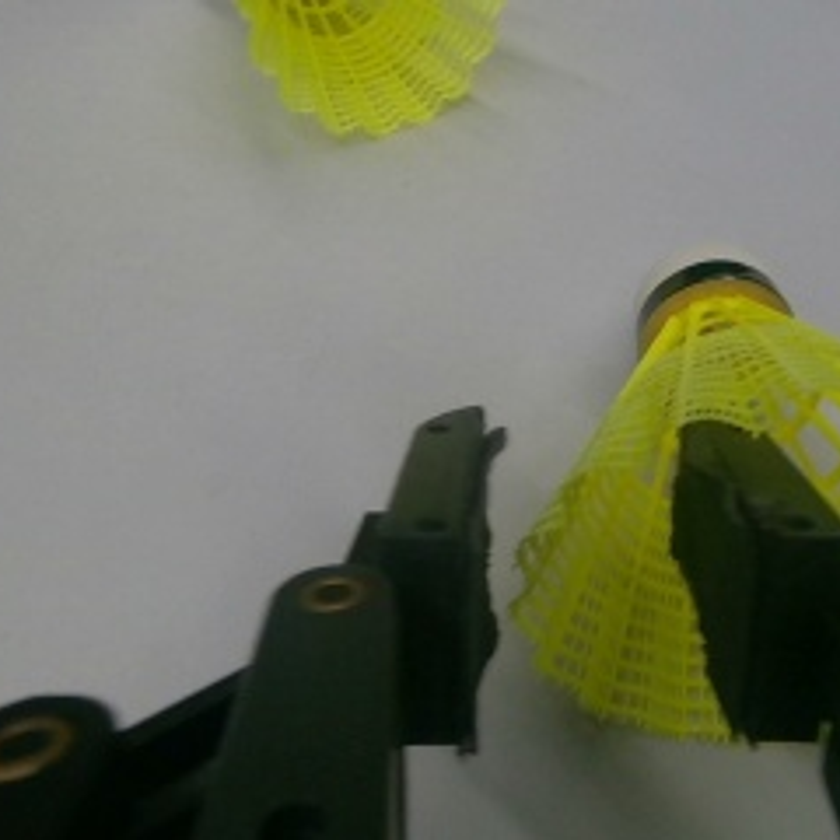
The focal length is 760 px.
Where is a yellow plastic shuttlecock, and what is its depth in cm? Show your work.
Position in the image: (369, 61)
Opposite edges: (260, 68), (474, 68)
Size in pixels = 474 - 260 = 214 px
Physical size ≈ 5.3 cm
Distance = focal length * physical size / size in pixels = 760 * 5.3 / 214 = 18.8 cm
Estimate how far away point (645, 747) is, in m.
0.111
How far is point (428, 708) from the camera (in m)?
0.072
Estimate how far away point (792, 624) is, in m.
0.070
